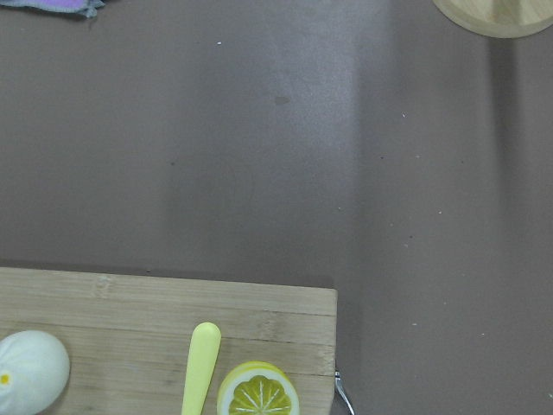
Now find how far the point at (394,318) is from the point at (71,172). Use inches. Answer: 12.1 inches
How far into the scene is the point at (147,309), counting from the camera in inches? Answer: 12.5 inches
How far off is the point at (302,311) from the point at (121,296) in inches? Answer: 5.7 inches
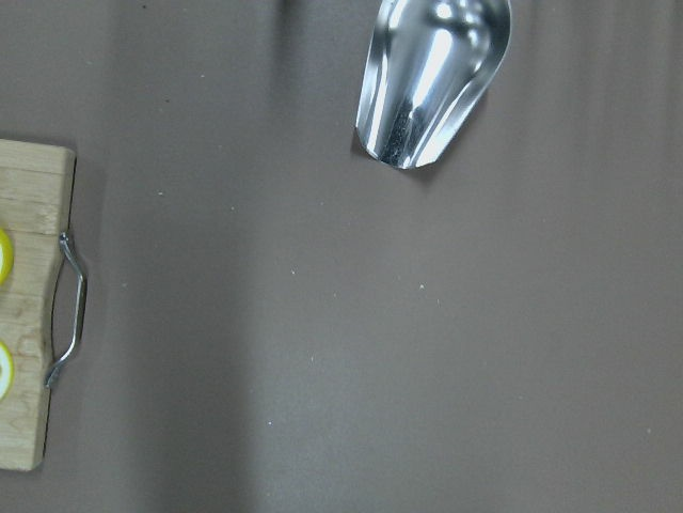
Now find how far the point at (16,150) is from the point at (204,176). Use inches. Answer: 5.2 inches
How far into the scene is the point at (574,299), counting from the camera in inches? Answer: 15.9 inches
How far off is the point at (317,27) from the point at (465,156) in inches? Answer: 6.1 inches
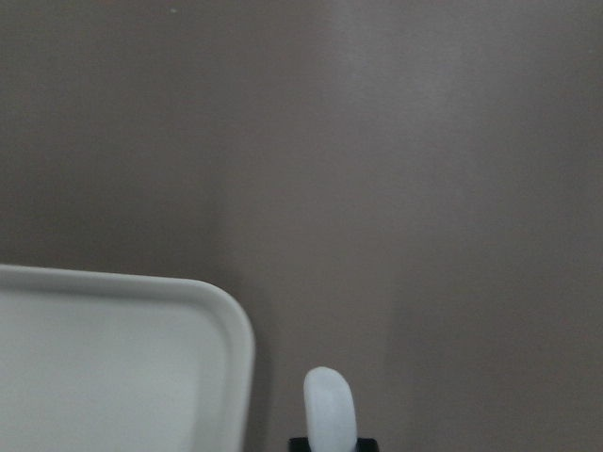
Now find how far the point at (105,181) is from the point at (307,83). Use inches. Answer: 4.9 inches
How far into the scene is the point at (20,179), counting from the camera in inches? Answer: 8.3 inches
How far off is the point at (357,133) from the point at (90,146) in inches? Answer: 5.7 inches
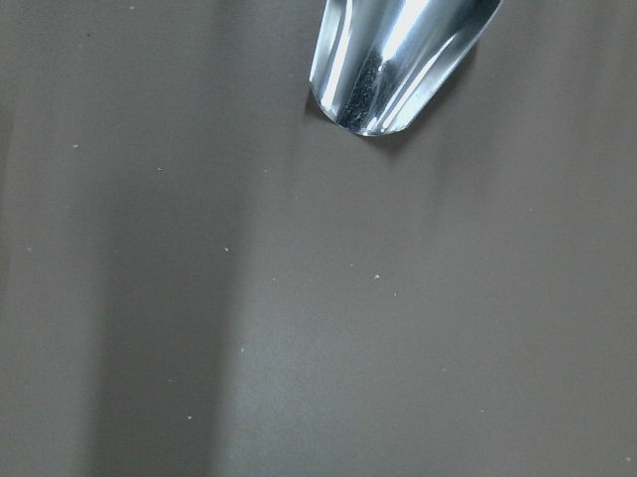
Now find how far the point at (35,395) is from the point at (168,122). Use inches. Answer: 8.2 inches
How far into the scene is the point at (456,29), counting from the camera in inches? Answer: 11.0 inches
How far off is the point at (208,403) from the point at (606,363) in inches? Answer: 11.0 inches
